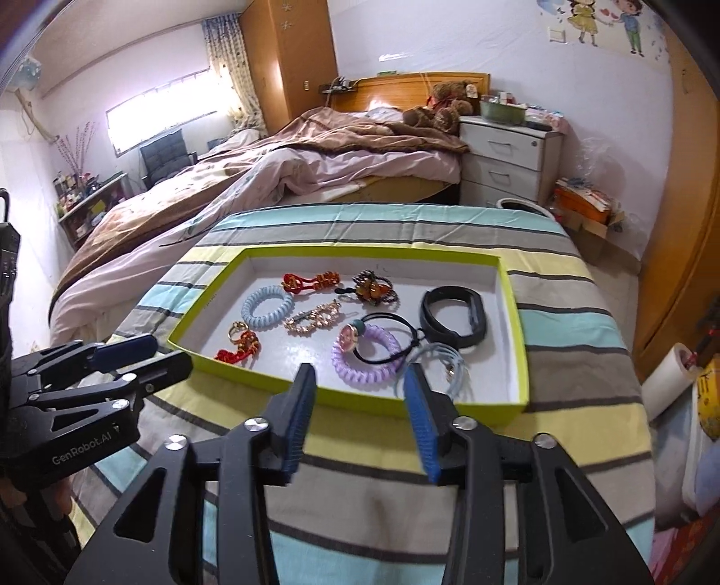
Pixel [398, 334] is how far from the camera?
0.222 metres.

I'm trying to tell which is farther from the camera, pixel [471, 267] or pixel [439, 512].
Pixel [471, 267].

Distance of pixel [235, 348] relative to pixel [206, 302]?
0.064 metres.

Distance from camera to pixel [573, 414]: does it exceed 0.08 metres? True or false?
True.

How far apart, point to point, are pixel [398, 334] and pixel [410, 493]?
0.124 metres.

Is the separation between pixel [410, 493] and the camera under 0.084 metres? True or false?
False.

